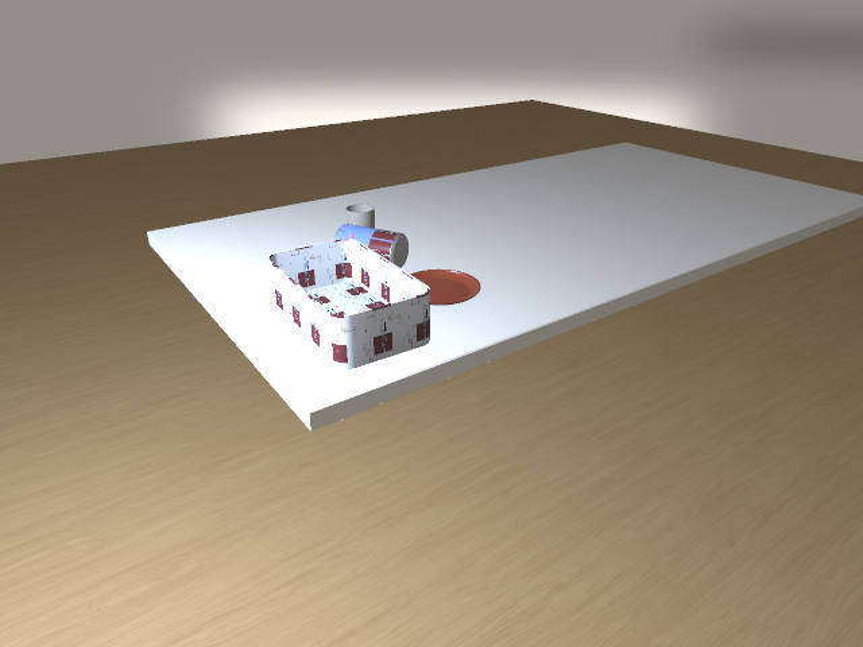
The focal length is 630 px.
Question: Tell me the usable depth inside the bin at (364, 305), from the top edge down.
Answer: 8 cm.

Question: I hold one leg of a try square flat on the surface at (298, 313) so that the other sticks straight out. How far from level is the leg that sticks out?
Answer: 0°.

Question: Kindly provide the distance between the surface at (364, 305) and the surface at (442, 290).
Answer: 14 cm.

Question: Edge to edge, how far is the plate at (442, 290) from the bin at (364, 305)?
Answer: 3 cm.

